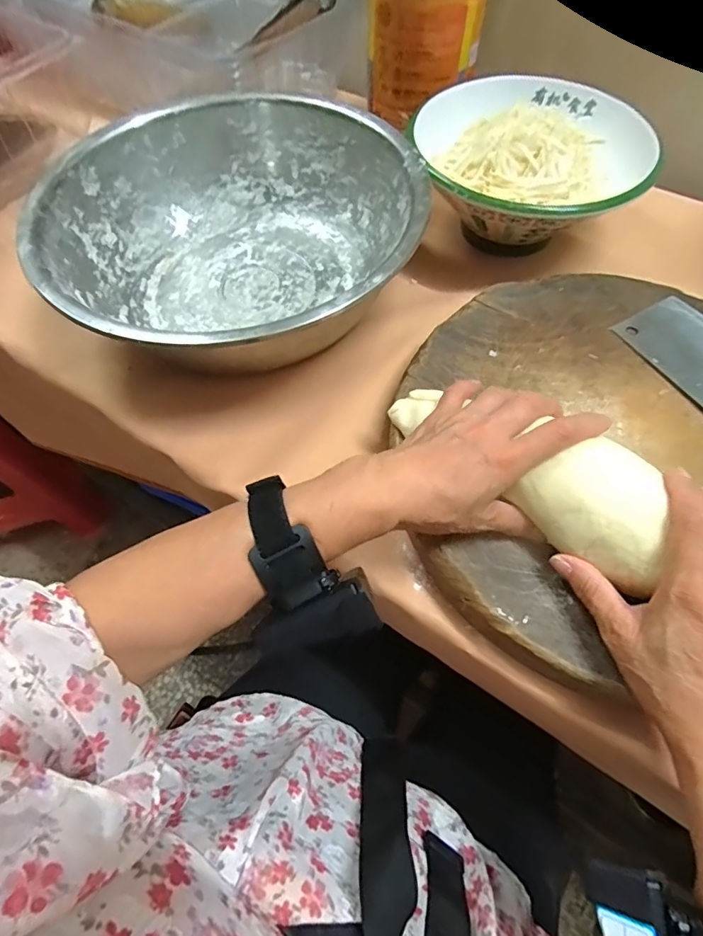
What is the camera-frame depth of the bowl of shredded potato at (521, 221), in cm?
50.2
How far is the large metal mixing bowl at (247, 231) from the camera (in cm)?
45.6
